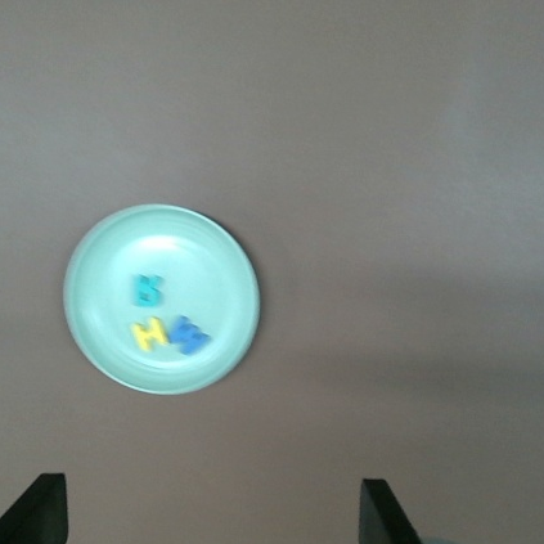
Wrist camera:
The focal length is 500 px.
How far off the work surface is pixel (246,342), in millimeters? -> About 26 mm
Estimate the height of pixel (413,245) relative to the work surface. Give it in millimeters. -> About 0 mm
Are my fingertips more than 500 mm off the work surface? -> No
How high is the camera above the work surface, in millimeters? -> About 536 mm
